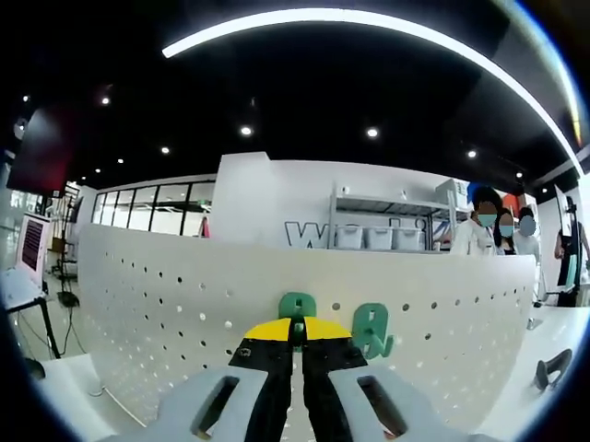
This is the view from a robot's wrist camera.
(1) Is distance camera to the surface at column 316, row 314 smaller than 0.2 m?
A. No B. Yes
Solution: B
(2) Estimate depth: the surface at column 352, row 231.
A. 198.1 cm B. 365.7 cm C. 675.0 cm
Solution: A
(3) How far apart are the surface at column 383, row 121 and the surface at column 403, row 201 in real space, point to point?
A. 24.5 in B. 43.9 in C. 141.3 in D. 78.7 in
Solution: B
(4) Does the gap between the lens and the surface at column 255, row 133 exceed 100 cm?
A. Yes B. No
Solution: A
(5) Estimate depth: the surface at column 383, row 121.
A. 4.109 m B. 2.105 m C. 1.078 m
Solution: B
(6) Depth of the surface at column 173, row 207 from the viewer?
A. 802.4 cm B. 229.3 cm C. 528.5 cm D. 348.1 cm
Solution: D
